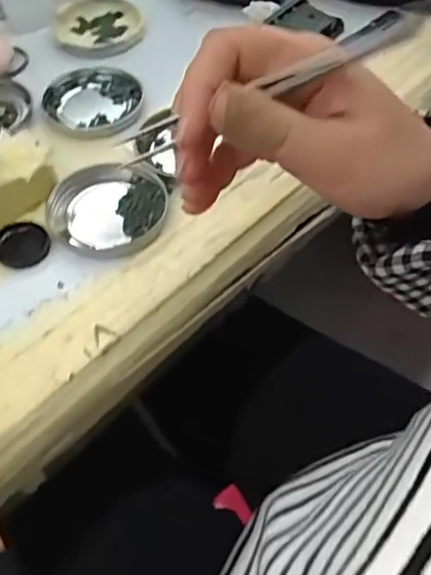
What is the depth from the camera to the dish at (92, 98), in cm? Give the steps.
Edges: (41, 101), (142, 101)
Actual span parallel to the image plane ≈ 8.1 cm
Span in pixels = 142 - 41 = 101 px
Focal length ≈ 610 px
Depth = focal length × actual span / span in pixels = 610 × 8.1 / 101 = 48.9 cm
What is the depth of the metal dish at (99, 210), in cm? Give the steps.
Edges: (44, 211), (167, 210)
Actual span parallel to the image plane ≈ 8.2 cm
Span in pixels = √((167 - 44)² + (211 - 210)²) = 123 px
Depth = focal length × actual span / span in pixels = 610 × 8.2 / 123 = 40.7 cm
